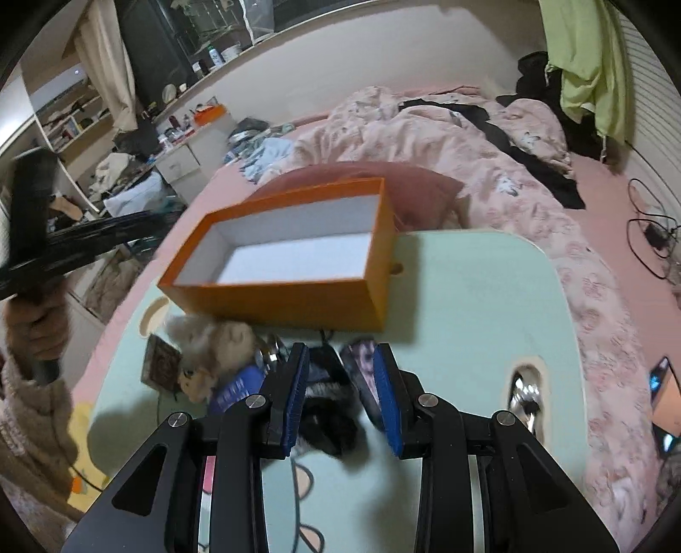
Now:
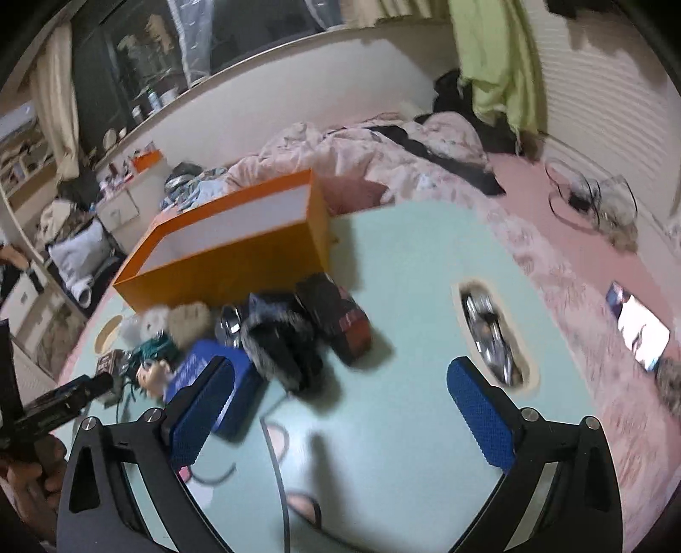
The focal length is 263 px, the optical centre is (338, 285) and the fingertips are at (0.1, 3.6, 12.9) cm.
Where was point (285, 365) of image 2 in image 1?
[321, 446]
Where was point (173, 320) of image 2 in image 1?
[216, 341]
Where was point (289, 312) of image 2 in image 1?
[329, 386]
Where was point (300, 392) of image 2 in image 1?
[332, 454]
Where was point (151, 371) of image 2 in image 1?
[194, 379]
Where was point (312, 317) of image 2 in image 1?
[351, 383]
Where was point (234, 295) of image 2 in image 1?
[281, 322]
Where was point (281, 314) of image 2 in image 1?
[321, 389]
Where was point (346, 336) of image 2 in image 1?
[382, 419]
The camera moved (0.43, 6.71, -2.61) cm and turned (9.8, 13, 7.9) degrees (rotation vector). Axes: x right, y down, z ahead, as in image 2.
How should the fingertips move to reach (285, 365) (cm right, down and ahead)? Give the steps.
Same point in image 1: (321, 446)
Lens distortion: too large to triangulate
Depth ~ 12.9 cm
Right of the camera ~ -2.7 cm
Down from the camera ~ 4.1 cm
Offset = (right, down, depth) - fingertips = (-2.7, 4.1, 12.9) - (0.1, 3.6, 12.9) = (-2.8, 0.5, 0.0) cm
Between the fingers? maybe
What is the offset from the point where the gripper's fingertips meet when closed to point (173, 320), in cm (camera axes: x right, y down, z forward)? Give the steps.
Same point in image 1: (216, 341)
Lens distortion: significant, but it mostly cancels in the depth
Without the rotation = (216, 341) rotated by (-9.8, -13, -7.9) degrees = (137, 428)
Disparity in y = 428 - 320 = 108 px
Pixels from centre = 428 - 285 = 143 px
Depth = (focal length * move down - pixels from centre * move ahead) / disparity = (263 * 6.71 - 143 * (-2.61)) / 108 = (1764.73 - (-373.23)) / 108 = 2137.96 / 108 = 19.8 cm
Right of the camera ~ -14.7 cm
Down from the camera ~ 3.1 cm
Offset = (right, down, depth) - fingertips = (-14.7, 3.1, 19.8) - (0.1, 3.6, 12.9) = (-14.8, -0.5, 6.9) cm
Between the fingers? no
